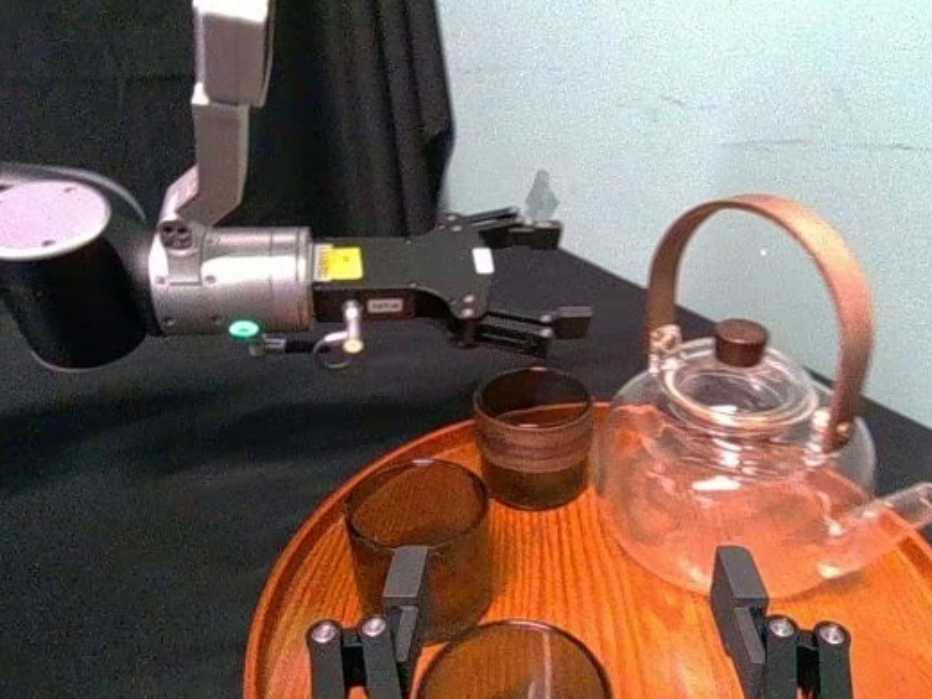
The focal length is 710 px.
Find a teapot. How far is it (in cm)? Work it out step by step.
Location: (728, 448)
Endpoints: (669, 230), (806, 589)
Size in the image = √((806 − 669)² + (589 − 230)²) = 384 px
Actual size ≈ 18.6 cm
Distance = focal length × actual size ÷ size in the image = 710 × 18.6 ÷ 384 = 34.4 cm
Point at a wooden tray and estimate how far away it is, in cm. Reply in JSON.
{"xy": [931, 696], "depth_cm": 29.7}
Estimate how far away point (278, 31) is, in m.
0.927
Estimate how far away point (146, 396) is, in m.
0.546
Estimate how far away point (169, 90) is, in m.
0.876
